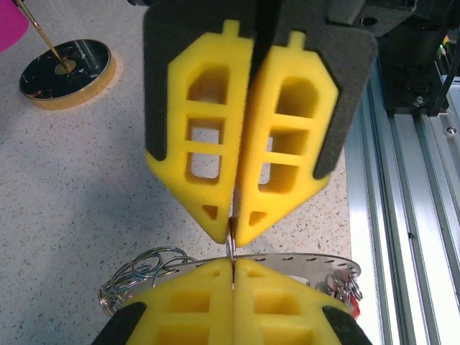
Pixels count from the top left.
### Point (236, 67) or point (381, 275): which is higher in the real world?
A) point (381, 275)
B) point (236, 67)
B)

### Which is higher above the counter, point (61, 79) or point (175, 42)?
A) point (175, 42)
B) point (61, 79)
A)

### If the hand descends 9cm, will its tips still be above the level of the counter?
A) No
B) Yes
B)

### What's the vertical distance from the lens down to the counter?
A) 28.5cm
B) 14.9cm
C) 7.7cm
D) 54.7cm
A)

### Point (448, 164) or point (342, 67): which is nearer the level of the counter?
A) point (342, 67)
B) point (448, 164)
B)

